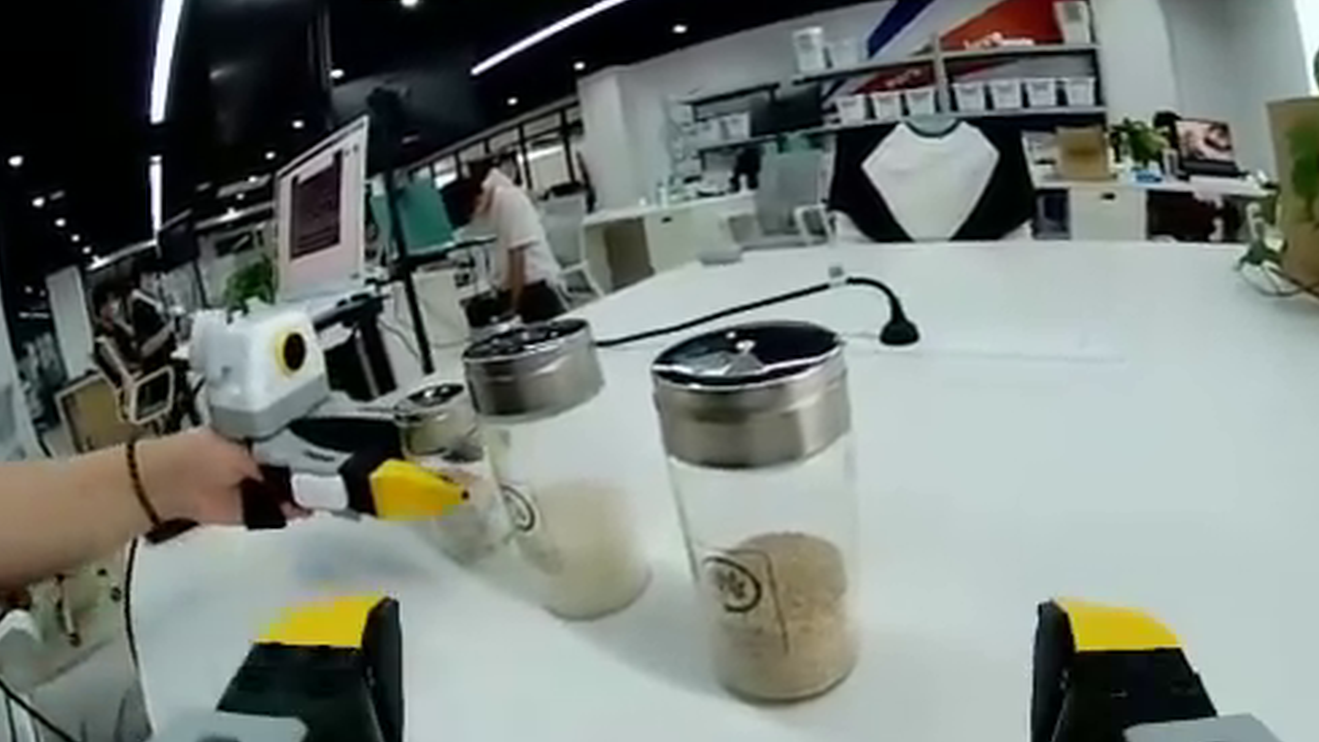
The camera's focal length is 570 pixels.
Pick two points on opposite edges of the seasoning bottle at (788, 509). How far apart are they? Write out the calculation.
Real size ≈ 4.9 cm
Opposite edges: (682, 521), (854, 503)
Apparent size = √((854 − 682)² + (521 − 503)²) = 173 px
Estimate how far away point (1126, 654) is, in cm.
6.8
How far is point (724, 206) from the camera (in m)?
3.612
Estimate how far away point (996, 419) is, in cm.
33.3
